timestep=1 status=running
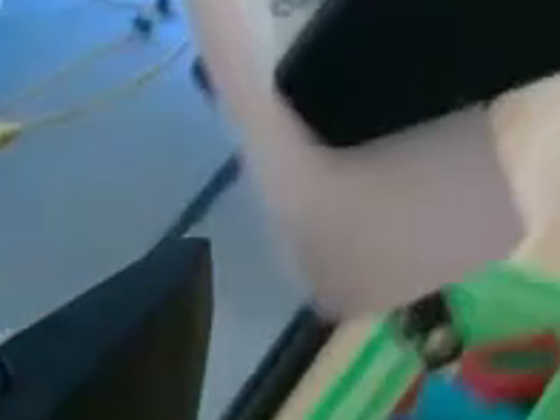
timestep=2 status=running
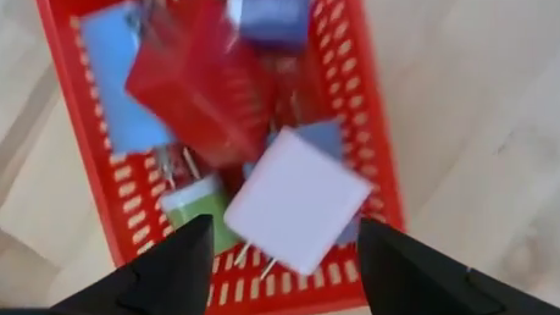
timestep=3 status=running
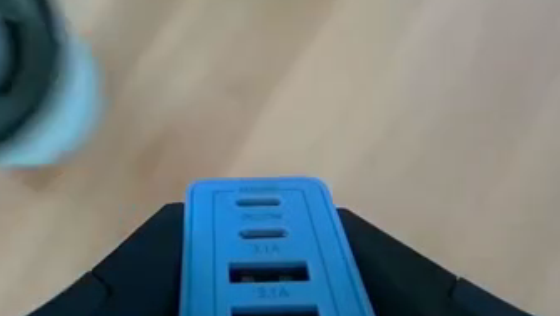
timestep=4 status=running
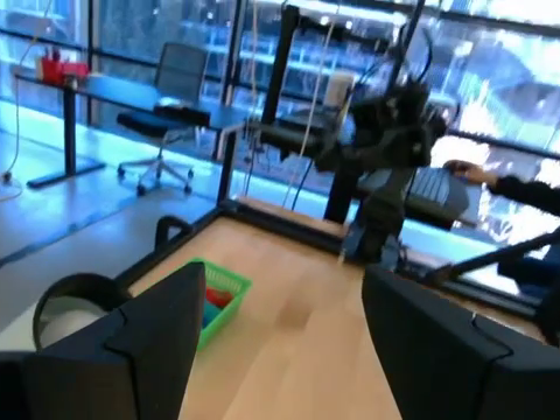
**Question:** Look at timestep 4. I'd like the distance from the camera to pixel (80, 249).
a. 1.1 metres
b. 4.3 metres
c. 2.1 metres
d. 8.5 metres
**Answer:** c

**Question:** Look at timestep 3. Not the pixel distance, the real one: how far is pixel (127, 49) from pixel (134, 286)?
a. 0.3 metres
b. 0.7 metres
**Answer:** a

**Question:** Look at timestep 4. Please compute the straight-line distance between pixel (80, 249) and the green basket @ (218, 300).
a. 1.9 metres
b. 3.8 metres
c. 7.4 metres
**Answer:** a

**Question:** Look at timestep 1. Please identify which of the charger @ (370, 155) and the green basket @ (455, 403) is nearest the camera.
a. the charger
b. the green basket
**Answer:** a

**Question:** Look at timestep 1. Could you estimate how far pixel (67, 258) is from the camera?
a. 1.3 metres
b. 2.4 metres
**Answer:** b

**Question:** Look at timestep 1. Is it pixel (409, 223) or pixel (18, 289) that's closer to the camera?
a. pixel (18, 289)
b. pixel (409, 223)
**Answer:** b

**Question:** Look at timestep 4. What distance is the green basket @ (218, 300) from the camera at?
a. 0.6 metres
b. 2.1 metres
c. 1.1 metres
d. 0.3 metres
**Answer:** a

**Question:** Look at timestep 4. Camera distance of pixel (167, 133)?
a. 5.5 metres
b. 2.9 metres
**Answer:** b

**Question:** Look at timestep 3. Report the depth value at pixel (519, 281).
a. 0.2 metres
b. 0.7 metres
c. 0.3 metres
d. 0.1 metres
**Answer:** c

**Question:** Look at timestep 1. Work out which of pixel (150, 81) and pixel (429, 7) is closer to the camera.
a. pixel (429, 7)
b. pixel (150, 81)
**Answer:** a

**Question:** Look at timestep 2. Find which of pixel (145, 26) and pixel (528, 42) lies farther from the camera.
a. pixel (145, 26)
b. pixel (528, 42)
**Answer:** b

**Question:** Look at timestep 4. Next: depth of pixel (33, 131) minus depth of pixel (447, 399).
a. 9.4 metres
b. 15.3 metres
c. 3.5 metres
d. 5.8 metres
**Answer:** c

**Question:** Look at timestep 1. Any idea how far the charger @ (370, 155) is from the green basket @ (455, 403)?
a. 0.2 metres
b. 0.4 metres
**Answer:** b

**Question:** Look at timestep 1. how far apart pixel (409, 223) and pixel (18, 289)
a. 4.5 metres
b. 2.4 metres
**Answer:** b

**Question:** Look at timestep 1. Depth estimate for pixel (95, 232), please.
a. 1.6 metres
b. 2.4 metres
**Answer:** b

